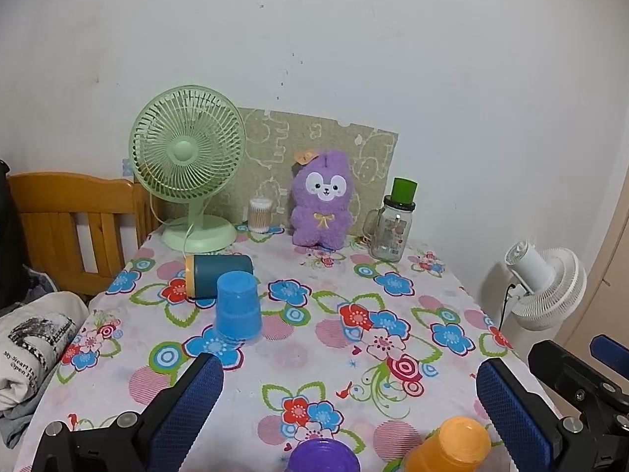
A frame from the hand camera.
i need the depth for the white floor fan at pixel (548, 288)
approx. 30.3 inches

What would you say the width of the purple plush toy at pixel (323, 205) is?
approx. 5.1 inches

Of the green desk fan at pixel (187, 169) and the swab jar at pixel (259, 215), which one is farther from the camera?
the swab jar

Order the orange cup at pixel (447, 457) and the blue cup at pixel (238, 306) by distance to the camera: which is closest?
the orange cup

Is the purple plush toy at pixel (323, 205) farther from the camera than the floral tablecloth at pixel (394, 318), or is it the other way around?
the purple plush toy

